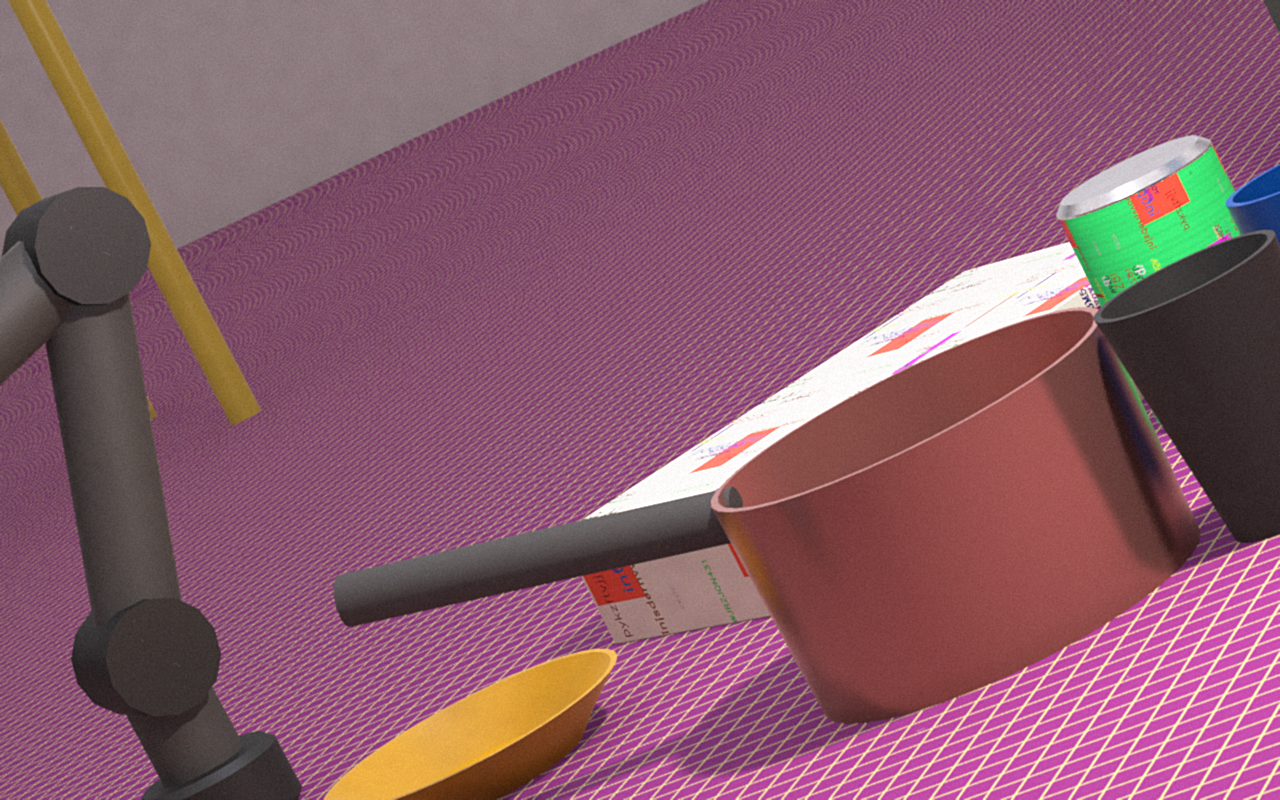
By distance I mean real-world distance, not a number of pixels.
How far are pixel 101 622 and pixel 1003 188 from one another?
3.113ft

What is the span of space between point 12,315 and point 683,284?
3.803 feet

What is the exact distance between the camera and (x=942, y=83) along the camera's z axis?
352.4 cm

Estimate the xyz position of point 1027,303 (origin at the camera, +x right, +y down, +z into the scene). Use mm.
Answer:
(179, -45, 2029)

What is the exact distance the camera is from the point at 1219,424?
5.401 feet

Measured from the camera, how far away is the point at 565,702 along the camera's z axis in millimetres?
1942

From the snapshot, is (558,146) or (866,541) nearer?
(866,541)

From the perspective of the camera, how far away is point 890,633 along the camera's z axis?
1.662 meters

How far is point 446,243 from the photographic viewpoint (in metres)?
4.238

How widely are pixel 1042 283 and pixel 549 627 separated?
31.0cm

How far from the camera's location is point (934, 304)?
215.1cm

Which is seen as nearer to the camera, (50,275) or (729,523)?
(729,523)

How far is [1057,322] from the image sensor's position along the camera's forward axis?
1.759 m

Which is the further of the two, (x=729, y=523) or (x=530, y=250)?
(x=530, y=250)

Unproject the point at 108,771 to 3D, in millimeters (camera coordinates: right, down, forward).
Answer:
(-289, 202, 2393)

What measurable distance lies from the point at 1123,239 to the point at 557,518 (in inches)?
25.68

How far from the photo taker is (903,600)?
1654 mm
